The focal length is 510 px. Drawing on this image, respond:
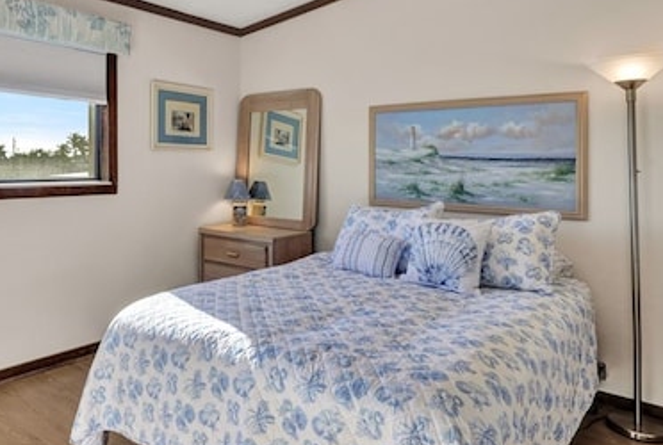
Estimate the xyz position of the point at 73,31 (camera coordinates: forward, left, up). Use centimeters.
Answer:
(288, 162, 120)

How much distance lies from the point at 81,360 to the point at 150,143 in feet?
5.15

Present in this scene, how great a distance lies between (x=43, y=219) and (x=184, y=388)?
177 cm

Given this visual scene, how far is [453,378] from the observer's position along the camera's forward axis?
168 centimetres

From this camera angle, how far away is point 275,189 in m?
4.16

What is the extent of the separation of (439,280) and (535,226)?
1.90ft

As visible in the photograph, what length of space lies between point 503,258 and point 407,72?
1472mm

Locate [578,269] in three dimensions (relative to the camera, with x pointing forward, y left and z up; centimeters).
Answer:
(317, -135, -24)

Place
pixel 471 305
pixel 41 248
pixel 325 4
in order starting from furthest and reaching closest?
1. pixel 325 4
2. pixel 41 248
3. pixel 471 305

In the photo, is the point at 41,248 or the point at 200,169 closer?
the point at 41,248

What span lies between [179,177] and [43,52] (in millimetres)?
1370

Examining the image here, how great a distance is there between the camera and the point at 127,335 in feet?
6.67

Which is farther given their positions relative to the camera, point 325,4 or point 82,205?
point 325,4

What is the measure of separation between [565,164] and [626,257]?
57cm

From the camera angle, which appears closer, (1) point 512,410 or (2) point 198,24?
(1) point 512,410

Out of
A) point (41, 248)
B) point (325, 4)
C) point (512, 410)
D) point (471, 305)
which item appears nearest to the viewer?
point (512, 410)

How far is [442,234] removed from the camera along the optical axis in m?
2.78

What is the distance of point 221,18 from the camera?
3944 millimetres

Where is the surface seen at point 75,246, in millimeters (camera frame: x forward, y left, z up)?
(3162, 1691, -162)

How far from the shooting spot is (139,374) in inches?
77.8

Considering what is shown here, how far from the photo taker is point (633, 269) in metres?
2.90

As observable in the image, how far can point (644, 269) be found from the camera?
3017mm

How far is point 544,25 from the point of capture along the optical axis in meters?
3.09
